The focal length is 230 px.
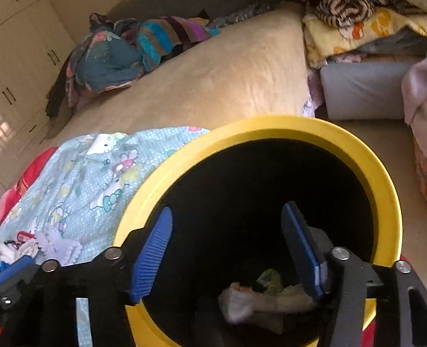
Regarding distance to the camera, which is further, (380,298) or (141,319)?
(141,319)

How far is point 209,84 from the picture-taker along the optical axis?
1.625 feet

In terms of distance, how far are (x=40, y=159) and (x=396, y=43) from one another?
1.356 m

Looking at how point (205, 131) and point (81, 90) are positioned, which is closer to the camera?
point (205, 131)

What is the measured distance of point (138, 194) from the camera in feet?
0.858

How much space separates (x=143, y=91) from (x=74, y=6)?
2.532 meters

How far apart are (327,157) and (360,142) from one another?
0.043 meters

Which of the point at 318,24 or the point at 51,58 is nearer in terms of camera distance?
the point at 318,24

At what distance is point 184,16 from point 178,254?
1615 mm

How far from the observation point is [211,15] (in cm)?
124.0

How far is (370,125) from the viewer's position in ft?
2.383

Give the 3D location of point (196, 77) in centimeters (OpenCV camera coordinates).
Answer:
(-5.0, -26.6, 59.1)

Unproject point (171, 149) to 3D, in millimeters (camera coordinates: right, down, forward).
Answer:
(-67, -38, 356)

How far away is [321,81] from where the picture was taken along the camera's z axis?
2.362 ft

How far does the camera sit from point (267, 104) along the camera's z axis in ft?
1.604

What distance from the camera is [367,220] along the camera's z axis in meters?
0.150

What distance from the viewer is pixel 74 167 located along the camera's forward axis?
466mm
